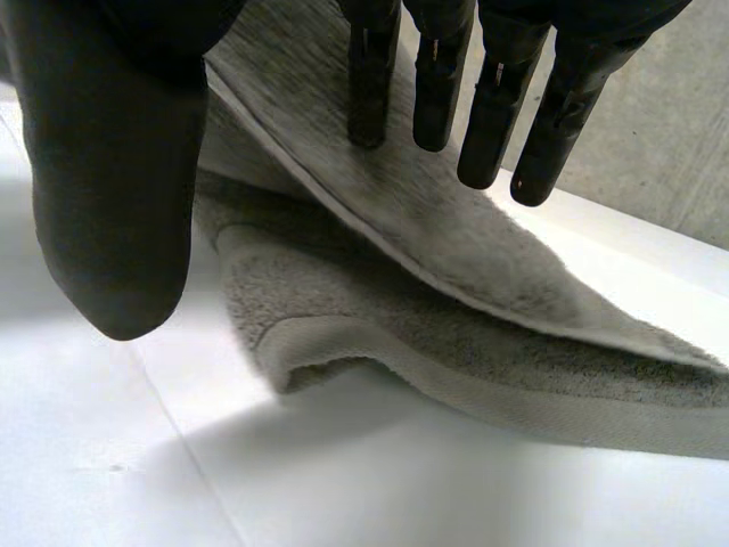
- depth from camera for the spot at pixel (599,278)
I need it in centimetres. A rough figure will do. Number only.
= 37
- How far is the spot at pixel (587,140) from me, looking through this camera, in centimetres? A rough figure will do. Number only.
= 55
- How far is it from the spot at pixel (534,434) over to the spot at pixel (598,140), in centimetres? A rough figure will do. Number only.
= 47
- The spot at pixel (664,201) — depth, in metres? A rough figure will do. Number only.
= 0.50
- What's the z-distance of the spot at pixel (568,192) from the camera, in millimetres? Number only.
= 576
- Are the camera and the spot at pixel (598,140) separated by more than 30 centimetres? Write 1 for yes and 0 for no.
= 1
